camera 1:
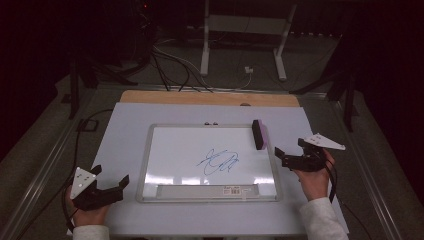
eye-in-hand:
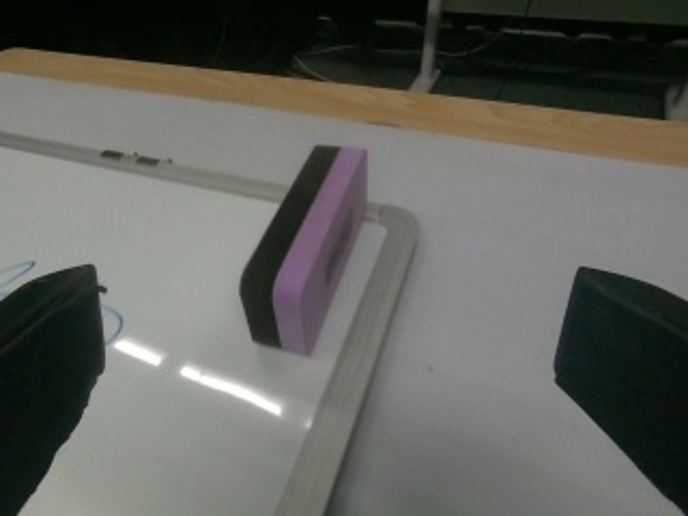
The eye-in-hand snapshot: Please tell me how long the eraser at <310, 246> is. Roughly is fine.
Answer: about 11 centimetres
